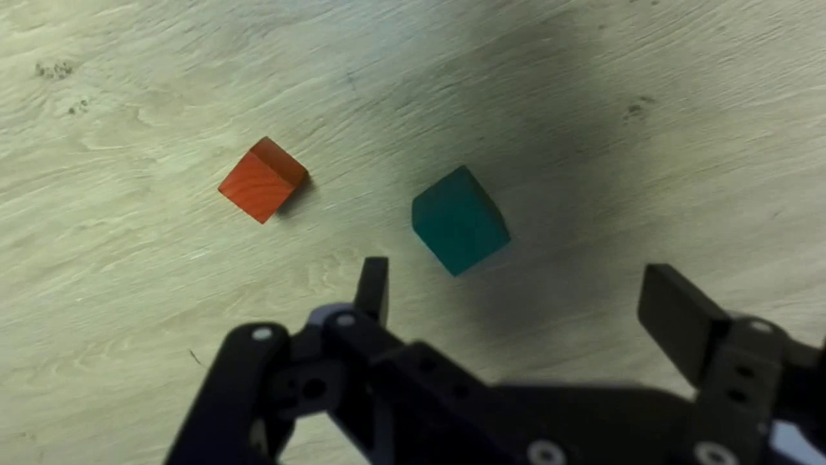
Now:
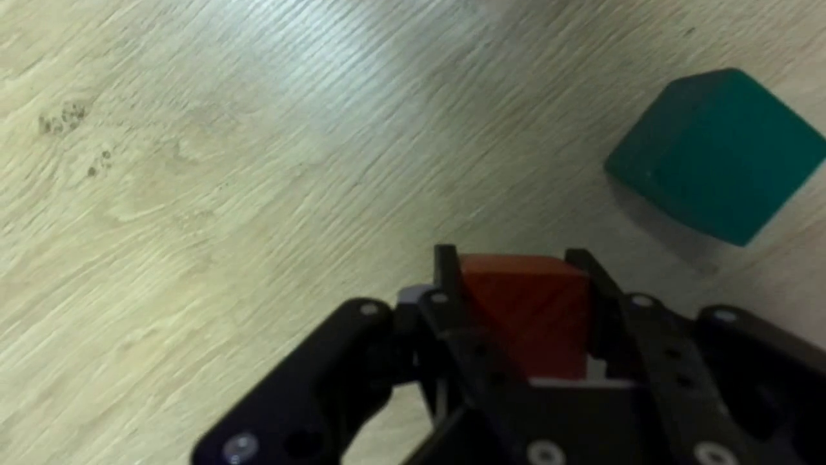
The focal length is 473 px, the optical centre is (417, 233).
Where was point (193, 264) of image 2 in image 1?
[136, 189]
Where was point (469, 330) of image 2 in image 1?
on the gripper
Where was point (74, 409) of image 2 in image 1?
[38, 256]
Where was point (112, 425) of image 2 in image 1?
[64, 273]
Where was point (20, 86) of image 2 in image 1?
[24, 38]
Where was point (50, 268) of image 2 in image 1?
[32, 165]
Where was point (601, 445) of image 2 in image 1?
on the gripper
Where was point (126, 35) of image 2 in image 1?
[110, 28]
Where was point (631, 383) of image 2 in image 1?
on the gripper
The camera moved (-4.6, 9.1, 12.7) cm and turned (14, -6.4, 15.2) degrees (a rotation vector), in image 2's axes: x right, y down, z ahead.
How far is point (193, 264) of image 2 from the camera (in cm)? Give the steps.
Match in image 1: (136, 189)
Lens distortion: small
With the camera's turn undone = (136, 189) rotated by (-14, 6.4, -15.2) degrees = (210, 370)
Parallax in y = 370 - 264 = 106 px
Pixels from centre = 370 - 233 = 137 px
Depth = (focal length · move down - pixels from centre · move ahead) / parallax = (473 · 9.1 - 137 · 12.7) / 106 = (4304.3 - 1739.9) / 106 = 2564.4 / 106 = 24.2 cm
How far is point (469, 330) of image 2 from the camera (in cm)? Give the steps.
Match in image 1: it moves with the camera, so can't triangulate
Estimated depth ≈ 10.4 cm
